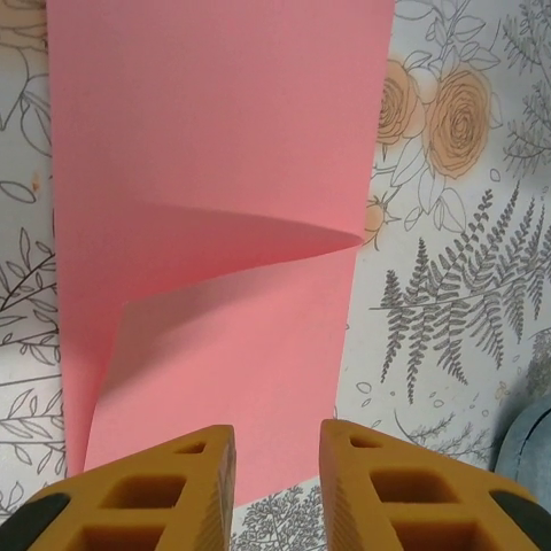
how far left-right is the paper at <216, 123> relative to the hand left by 1.6 centimeters
Compute the lateral displacement of the drawn rose at <458, 117> from the center of the fingertips. right by 6.8 centimeters
In the wrist camera image, does the gripper need to move up or down to point straight at the drawn rose at <458, 117>? up
Along the gripper's own up/down axis, how far is the paper at <216, 123> from the gripper's pointing line? up by 5.7 centimeters
What's the approach distance from the fingertips to the paper at <216, 123>? 5.3 centimeters
